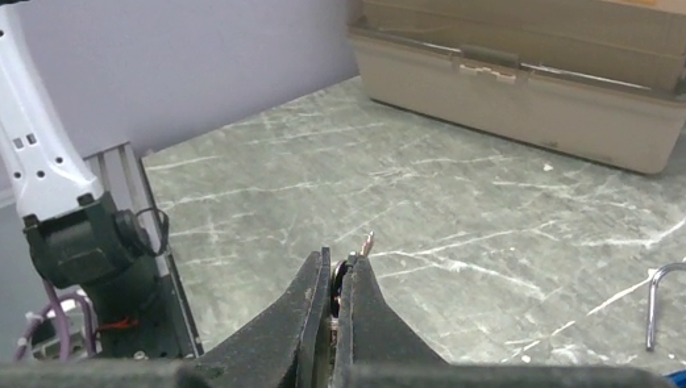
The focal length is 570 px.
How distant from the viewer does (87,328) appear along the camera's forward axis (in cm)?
57.1

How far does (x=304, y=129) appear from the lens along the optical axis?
796mm

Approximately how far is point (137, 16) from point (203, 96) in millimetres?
145

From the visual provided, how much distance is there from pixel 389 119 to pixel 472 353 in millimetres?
372

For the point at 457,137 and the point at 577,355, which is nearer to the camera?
the point at 577,355

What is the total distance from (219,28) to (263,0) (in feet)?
0.237

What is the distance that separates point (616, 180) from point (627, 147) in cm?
4.0

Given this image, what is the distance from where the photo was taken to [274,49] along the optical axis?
834 mm

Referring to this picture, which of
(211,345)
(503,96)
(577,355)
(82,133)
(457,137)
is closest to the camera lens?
(577,355)

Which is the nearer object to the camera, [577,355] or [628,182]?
[577,355]

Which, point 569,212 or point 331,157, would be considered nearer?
point 569,212

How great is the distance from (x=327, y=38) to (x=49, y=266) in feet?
1.716

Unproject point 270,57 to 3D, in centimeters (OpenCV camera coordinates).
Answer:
(-10.5, -20.0, 83.8)

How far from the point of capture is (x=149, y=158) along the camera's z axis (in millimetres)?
801

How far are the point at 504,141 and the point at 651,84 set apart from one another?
18.8 centimetres

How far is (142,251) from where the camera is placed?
1.787 ft

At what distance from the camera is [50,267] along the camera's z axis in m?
0.493

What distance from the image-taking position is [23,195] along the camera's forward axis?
48.4 centimetres

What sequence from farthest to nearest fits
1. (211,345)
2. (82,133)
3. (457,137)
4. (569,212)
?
(82,133) → (457,137) → (569,212) → (211,345)

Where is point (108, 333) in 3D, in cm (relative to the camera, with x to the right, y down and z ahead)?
(-23.2, 13.8, 57.1)

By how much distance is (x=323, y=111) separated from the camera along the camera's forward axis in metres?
0.822

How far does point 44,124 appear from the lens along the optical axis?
47.9cm

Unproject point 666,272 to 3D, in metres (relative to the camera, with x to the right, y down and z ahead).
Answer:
(0.293, 0.071, 0.504)
